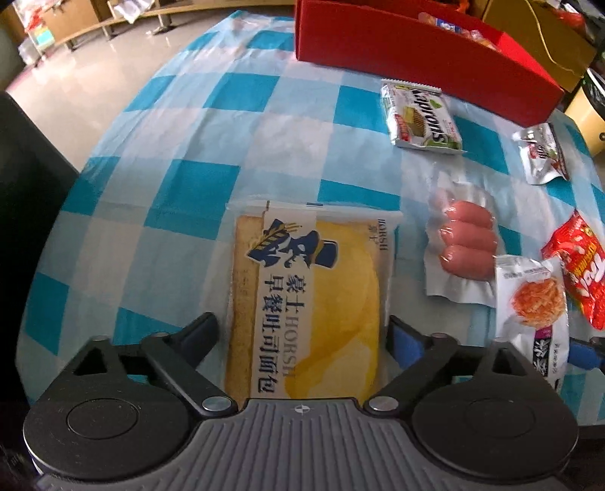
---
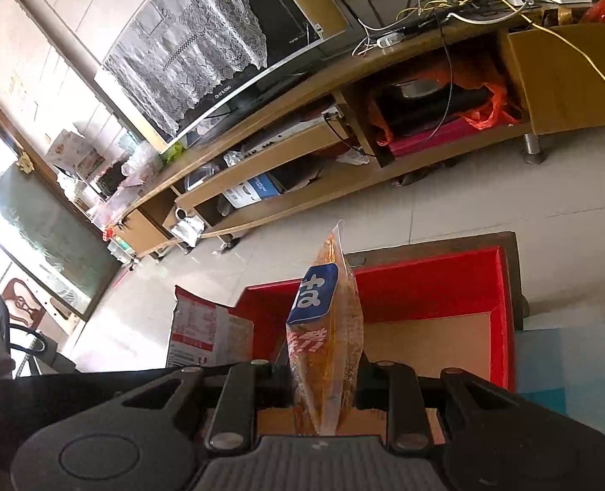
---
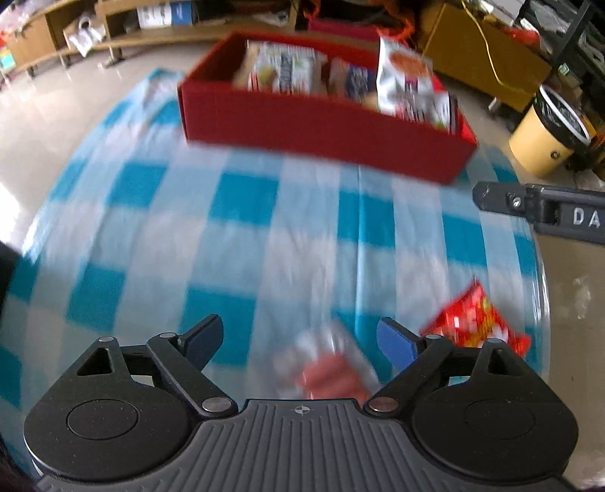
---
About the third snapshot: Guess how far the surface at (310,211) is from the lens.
24.3 cm or so.
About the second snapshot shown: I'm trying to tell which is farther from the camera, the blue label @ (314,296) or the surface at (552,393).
The surface at (552,393), by depth.
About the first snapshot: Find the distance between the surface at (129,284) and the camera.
Around 15.7 cm.
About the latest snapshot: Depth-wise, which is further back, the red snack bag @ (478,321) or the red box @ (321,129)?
the red box
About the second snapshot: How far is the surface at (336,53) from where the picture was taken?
It's roughly 89.2 cm from the lens.
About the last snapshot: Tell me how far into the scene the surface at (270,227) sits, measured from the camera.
Maybe 23.1 cm.
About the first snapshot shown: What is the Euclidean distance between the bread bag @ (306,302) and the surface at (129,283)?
11.6 cm
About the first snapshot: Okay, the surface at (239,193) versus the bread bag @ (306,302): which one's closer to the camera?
The bread bag @ (306,302) is closer.
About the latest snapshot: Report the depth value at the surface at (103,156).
24.1 cm or so.
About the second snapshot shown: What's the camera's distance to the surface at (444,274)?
About 24.6 cm.
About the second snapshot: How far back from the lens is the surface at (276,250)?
103.5 cm.
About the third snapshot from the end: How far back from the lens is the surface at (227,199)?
Around 17.5 cm.
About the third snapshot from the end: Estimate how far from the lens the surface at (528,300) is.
The camera is 13.1 cm from the surface at (528,300).
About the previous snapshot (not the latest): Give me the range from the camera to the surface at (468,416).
It's about 5.7 cm away.
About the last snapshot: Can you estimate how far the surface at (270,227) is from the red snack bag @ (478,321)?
19.3 cm or so.
